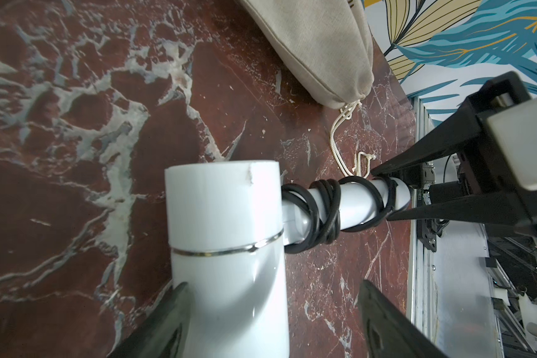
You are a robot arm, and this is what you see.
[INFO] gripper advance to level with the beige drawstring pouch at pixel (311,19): 0.192 metres
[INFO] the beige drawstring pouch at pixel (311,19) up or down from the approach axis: up
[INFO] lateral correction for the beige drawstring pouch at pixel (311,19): right
